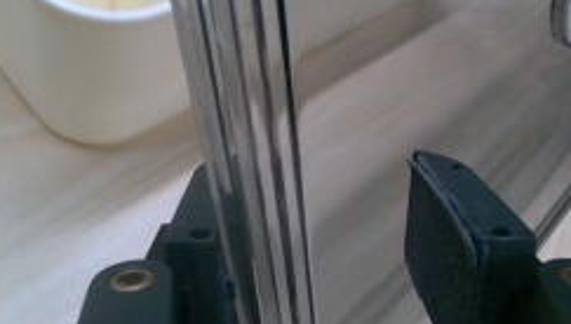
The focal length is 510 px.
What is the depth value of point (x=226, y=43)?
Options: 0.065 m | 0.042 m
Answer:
0.065 m
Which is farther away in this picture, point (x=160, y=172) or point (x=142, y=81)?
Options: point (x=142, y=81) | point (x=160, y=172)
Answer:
point (x=160, y=172)
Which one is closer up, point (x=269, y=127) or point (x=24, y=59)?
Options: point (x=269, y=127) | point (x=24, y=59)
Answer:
point (x=269, y=127)
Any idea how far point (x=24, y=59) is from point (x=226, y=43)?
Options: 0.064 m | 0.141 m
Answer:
0.141 m
